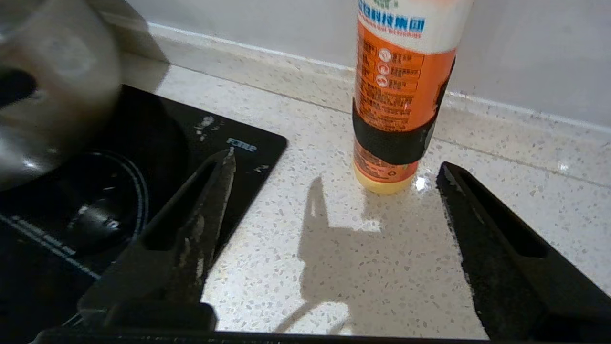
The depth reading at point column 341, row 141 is three hundred one millimetres.
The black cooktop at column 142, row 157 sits three hundred three millimetres from the camera.
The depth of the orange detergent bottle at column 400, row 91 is one hundred seventy millimetres.
